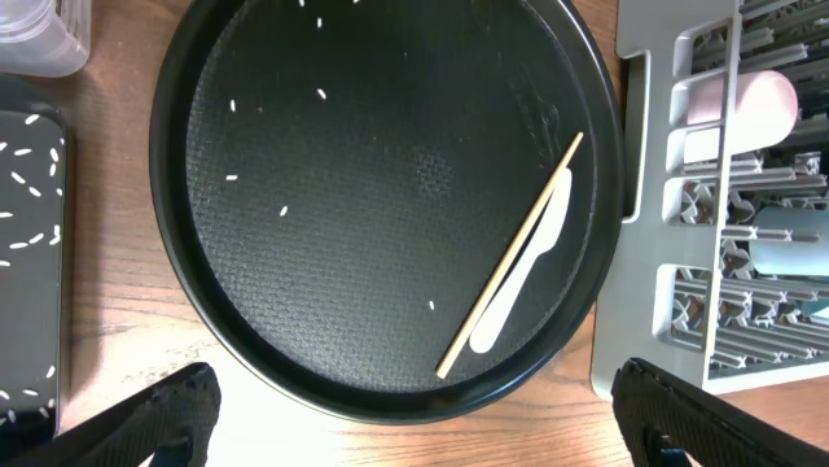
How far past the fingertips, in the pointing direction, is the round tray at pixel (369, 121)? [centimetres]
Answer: The gripper's remaining advance to be level with the round tray at pixel (369, 121) is 23 cm.
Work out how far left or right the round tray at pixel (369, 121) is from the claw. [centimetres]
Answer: The side offset from the fingertips to the round tray at pixel (369, 121) works out to 3 cm to the left.
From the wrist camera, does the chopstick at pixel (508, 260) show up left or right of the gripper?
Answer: The chopstick at pixel (508, 260) is positioned to the gripper's right.
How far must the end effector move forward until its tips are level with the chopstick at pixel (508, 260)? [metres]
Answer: Along the gripper's pointing direction, the chopstick at pixel (508, 260) lies ahead of the fingertips by 0.23 m.
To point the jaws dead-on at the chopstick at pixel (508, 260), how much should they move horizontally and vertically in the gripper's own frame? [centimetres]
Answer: To center the chopstick at pixel (508, 260) on the tool axis, the gripper moves 7 cm to the right and 10 cm down.
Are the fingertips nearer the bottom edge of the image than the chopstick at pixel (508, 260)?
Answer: Yes.
